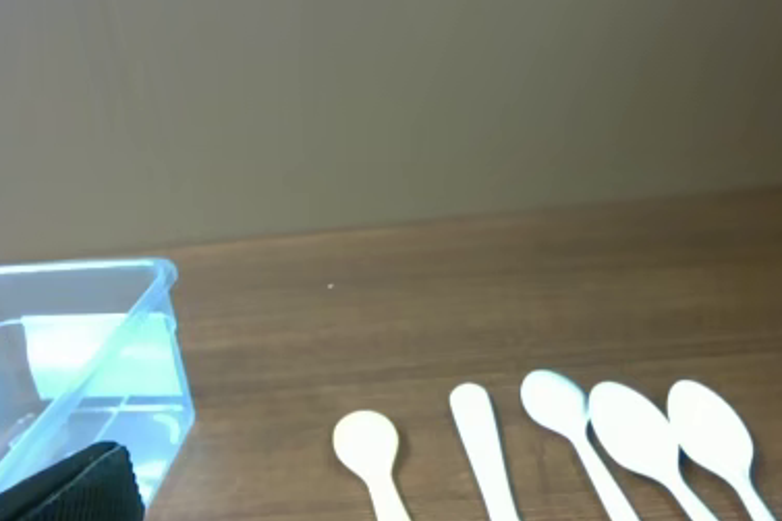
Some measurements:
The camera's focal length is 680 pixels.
the spoons at (x=617, y=501) lateral position vs fingertips (inches; positive means right): +2.9
Own-frame vertical TCP shift toward the spoons at (x=617, y=501): down
